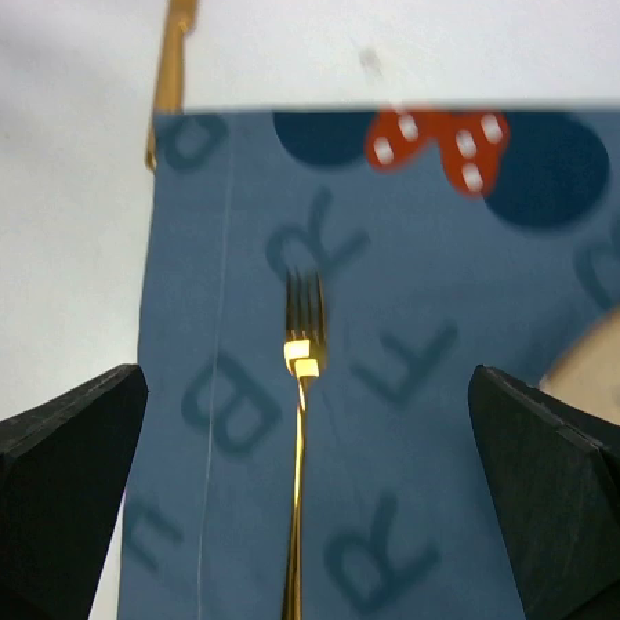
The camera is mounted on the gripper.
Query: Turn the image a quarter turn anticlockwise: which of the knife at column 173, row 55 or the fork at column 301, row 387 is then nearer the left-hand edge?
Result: the knife
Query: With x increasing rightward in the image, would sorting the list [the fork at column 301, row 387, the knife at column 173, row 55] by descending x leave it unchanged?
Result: yes
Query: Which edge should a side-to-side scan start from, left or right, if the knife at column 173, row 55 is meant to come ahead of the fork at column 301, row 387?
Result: left
